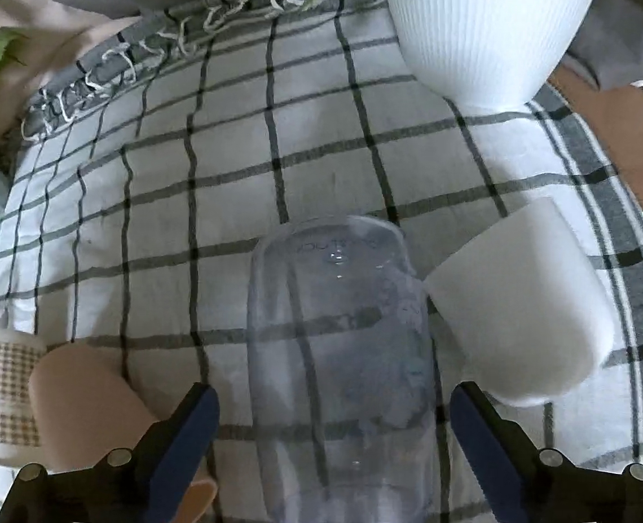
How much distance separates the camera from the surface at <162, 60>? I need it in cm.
approximately 29.4 cm
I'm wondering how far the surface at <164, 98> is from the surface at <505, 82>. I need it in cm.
approximately 27.6 cm
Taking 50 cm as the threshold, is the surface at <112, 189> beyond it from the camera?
nope
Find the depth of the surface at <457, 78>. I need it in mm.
approximately 190 mm
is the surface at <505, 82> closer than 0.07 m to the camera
nope
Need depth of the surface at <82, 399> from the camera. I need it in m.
approximately 0.125 m
